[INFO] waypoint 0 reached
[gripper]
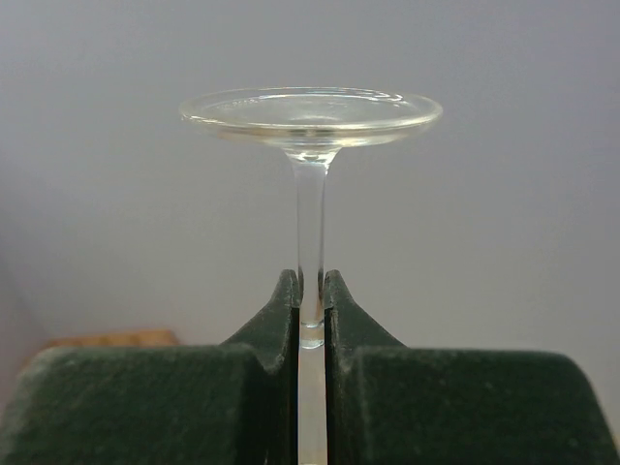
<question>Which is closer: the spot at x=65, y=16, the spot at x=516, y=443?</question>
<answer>The spot at x=516, y=443, I think.</answer>
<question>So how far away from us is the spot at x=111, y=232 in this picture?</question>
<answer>Looks like 69 centimeters.</answer>
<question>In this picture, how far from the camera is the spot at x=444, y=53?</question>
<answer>The depth is 44 centimeters.</answer>
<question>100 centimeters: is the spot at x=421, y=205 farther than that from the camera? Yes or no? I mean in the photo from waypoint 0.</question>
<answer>no</answer>
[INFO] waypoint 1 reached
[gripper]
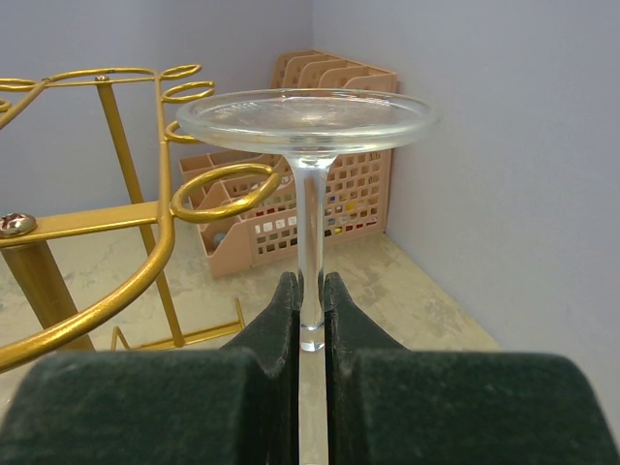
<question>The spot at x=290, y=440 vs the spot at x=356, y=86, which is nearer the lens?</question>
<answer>That's the spot at x=290, y=440.</answer>
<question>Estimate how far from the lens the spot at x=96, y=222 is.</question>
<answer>It's 11 centimeters away.</answer>
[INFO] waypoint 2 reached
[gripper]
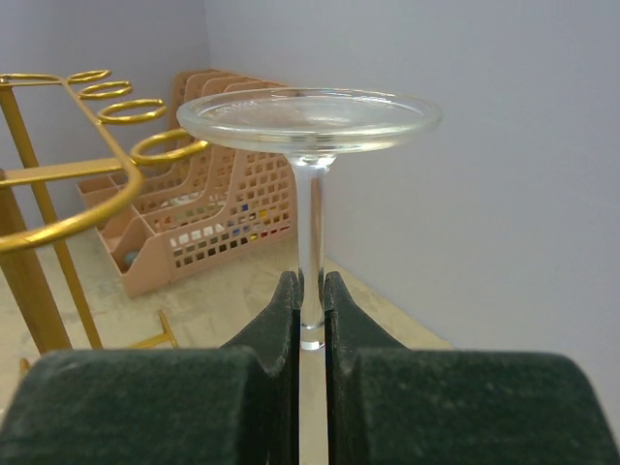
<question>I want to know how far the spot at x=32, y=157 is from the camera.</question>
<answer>The depth is 30 centimeters.</answer>
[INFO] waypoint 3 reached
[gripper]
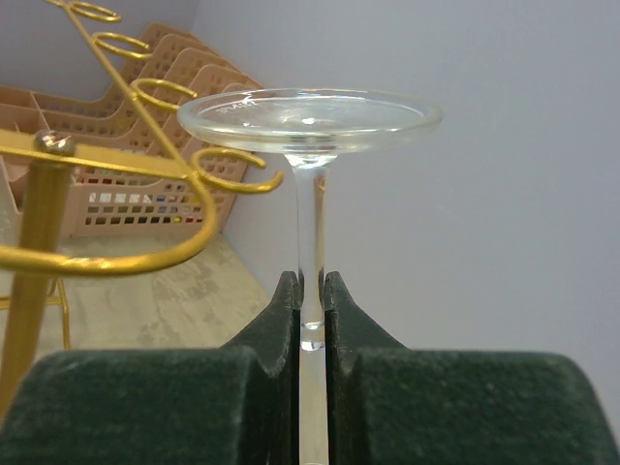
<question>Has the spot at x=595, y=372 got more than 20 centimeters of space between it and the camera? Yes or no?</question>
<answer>yes</answer>
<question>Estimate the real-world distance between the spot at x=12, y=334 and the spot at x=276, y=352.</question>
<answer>Close to 11 centimeters.</answer>
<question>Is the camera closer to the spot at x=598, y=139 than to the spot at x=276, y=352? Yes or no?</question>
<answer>no</answer>
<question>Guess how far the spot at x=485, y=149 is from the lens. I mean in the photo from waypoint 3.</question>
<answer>Roughly 40 centimeters.</answer>
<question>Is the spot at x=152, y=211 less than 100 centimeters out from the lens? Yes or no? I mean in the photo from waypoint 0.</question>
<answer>yes</answer>
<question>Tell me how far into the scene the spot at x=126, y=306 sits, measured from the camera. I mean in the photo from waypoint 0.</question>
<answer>Estimated at 77 centimeters.</answer>
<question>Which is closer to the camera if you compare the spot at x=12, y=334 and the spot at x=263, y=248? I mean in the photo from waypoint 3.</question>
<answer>Pretty sure it's the spot at x=12, y=334.</answer>
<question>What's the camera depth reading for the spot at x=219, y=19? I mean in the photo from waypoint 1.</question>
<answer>That's 72 centimeters.</answer>
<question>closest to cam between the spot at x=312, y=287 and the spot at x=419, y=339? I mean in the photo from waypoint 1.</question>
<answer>The spot at x=312, y=287, it seems.</answer>
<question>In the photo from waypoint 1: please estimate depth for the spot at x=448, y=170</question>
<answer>Looks like 51 centimeters.</answer>
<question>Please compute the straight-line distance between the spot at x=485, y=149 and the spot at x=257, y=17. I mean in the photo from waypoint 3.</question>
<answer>About 47 centimeters, straight-line.</answer>
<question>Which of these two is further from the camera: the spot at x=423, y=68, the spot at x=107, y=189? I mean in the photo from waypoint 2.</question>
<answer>Looks like the spot at x=107, y=189.</answer>
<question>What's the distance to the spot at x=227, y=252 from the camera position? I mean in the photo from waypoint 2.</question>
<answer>I'd estimate 66 centimeters.</answer>
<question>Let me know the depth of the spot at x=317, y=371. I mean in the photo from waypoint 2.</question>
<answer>It's about 46 centimeters away.</answer>
